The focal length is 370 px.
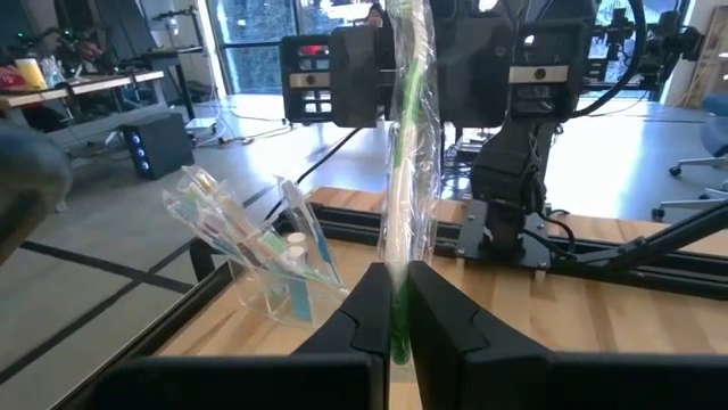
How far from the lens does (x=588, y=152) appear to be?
3.080 metres

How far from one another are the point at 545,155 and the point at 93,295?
2.178 meters

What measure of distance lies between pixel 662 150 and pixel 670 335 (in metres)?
3.385

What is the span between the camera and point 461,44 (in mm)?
198

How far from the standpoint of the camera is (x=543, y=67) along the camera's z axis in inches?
8.65

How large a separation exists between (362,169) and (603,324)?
267.9 cm

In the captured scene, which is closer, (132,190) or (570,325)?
(570,325)

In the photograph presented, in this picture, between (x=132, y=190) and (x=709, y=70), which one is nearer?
(x=132, y=190)

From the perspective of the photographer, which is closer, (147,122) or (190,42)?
(147,122)

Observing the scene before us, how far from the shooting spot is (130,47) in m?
3.517

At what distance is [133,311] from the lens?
1722 millimetres

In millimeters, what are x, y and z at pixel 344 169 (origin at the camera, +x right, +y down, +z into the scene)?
(-186, -326, 3070)

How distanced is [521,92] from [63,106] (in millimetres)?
3797

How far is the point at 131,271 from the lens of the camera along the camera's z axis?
2.007m

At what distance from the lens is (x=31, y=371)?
145.2cm

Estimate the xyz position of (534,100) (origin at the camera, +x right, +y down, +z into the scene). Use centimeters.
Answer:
(10.5, -6.7, 23.0)

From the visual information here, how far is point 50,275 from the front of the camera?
6.698ft
